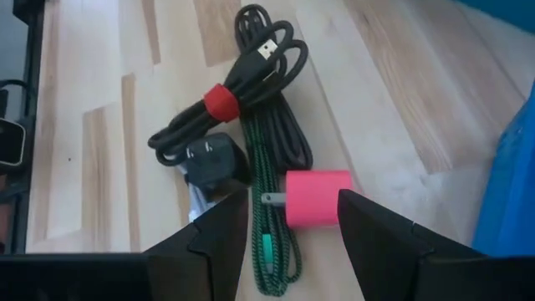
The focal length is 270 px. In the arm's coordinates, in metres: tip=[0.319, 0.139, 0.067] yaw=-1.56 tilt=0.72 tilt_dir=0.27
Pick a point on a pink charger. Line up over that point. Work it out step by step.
Pink charger: at (314, 186)
Where the gripper would land: (305, 213)
Error right in the picture ≈ 0.006 m
Error up in the picture ≈ 0.015 m
Picture right, in the arm's axes = (cos(yaw), sin(yaw)) = (cos(-1.56), sin(-1.56)) = (0.011, -1.000)
Picture up, in the arm's axes = (-sin(yaw), cos(yaw)) = (1.000, 0.011)
Move = error right · picture right + error up · picture up = 0.006 · (0.011, -1.000) + 0.015 · (1.000, 0.011) = (0.015, -0.006) m
New position = tip + move = (0.319, 0.139) + (0.015, -0.006) = (0.334, 0.133) m
Distance to move = √(0.015² + (-0.006)²) = 0.016 m
Already lined up (within 0.02 m)? 0.016 < 0.02, so yes
